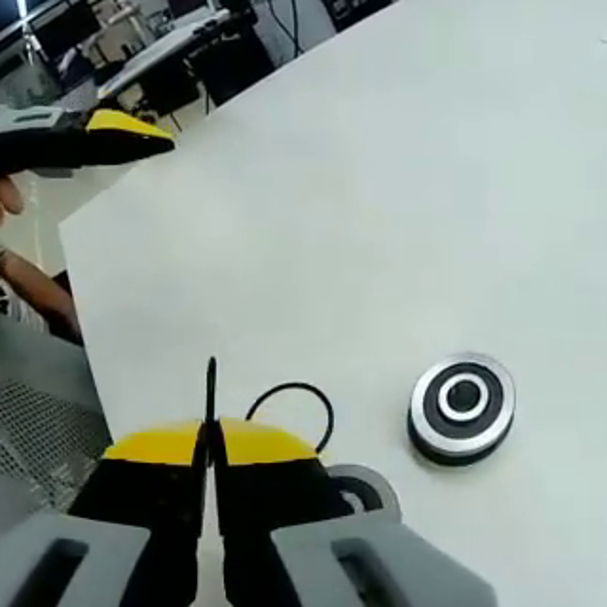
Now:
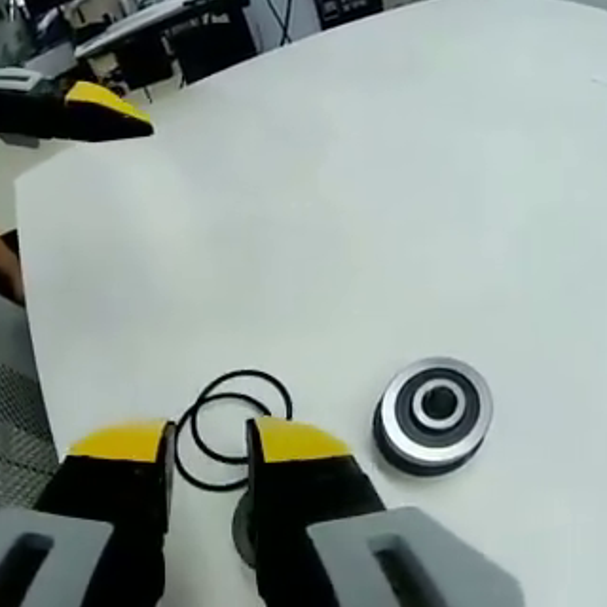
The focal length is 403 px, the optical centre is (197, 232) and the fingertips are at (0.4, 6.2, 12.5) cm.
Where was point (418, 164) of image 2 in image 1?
[432, 161]
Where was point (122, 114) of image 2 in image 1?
[142, 135]
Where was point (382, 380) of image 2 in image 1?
[410, 378]
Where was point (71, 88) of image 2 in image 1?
[90, 118]
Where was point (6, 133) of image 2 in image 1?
[40, 168]
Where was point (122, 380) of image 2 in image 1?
[178, 403]
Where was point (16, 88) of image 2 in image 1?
[40, 126]
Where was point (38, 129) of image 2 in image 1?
[69, 161]
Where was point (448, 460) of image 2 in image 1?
[474, 450]
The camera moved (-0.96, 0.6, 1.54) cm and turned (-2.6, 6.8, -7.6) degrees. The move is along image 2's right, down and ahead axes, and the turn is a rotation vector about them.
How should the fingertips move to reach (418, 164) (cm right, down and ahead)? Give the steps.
Same point in image 1: (432, 161)
Lens distortion: too large to triangulate
Depth ~ 24.4 cm
Right of the camera ~ 15.1 cm
Down from the camera ~ -4.7 cm
Offset = (right, down, depth) - fingertips = (15.1, -4.7, 24.4) - (0.4, 6.2, 12.5) = (14.7, -10.9, 11.9) cm
Is that point where the fingertips would close? no
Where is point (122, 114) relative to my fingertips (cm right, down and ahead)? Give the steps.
Same point in image 1: (142, 135)
Lens distortion: too large to triangulate
Depth ~ 18.8 cm
Right of the camera ~ -3.6 cm
Down from the camera ~ -5.8 cm
Offset = (right, down, depth) - fingertips = (-3.6, -5.8, 18.8) - (0.4, 6.2, 12.5) = (-4.0, -12.0, 6.3) cm
Is that point where the fingertips would close? no
